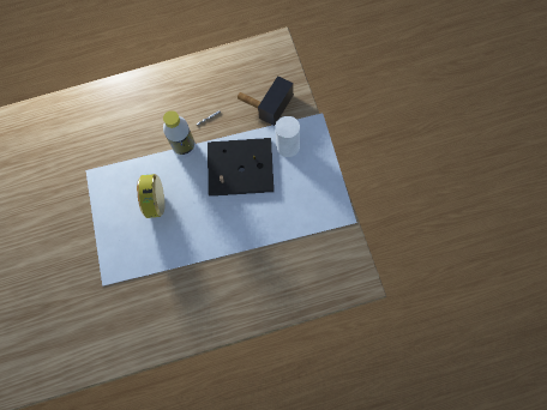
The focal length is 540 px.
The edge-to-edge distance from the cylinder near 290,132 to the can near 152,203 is 24.5 centimeters.
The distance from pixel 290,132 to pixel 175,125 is 21.9 centimeters.
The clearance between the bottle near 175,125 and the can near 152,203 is 6.7 centimeters.
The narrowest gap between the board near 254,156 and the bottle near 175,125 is 2.6 centimeters.
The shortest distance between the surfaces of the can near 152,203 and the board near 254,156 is 9.0 centimeters.
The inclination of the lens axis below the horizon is 70°.
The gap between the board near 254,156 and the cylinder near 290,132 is 1.1 centimeters.
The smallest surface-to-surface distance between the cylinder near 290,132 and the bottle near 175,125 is 17.0 centimeters.
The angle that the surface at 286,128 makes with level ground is 0°.
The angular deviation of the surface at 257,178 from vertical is 90°.
